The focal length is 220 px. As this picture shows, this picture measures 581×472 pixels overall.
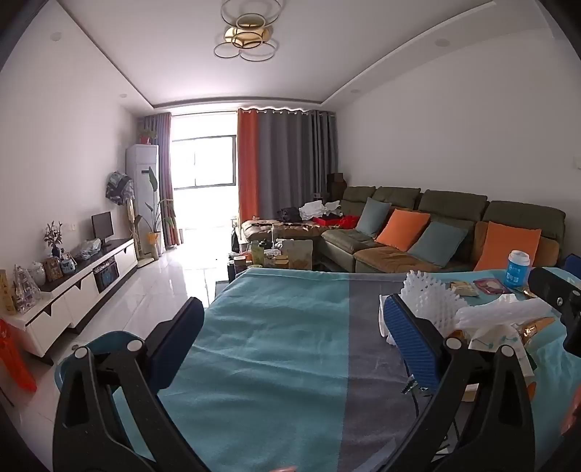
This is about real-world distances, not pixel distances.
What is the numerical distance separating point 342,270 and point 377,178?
1487 mm

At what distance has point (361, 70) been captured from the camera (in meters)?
2.17

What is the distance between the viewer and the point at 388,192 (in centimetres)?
232.3

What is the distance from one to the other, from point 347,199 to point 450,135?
1.75m

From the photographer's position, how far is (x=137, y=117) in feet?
9.28

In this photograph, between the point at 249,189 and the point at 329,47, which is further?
the point at 249,189

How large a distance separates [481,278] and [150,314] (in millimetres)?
2014

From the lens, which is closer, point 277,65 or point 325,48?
point 325,48

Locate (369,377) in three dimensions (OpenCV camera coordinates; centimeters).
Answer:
(7.8, 14.8, 18.4)

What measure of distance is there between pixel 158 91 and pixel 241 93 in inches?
50.44

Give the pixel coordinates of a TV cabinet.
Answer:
(84, 283)

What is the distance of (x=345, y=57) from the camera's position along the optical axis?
74.71 inches

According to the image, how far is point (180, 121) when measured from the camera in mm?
3255

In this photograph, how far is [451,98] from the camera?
4.661ft

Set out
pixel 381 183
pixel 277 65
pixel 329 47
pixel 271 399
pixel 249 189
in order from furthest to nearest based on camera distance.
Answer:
1. pixel 249 189
2. pixel 381 183
3. pixel 277 65
4. pixel 329 47
5. pixel 271 399

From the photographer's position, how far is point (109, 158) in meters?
2.13

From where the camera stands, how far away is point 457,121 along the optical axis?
1.44 metres

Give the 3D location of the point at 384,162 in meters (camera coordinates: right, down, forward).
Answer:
(1.182, -0.909, 2.619)
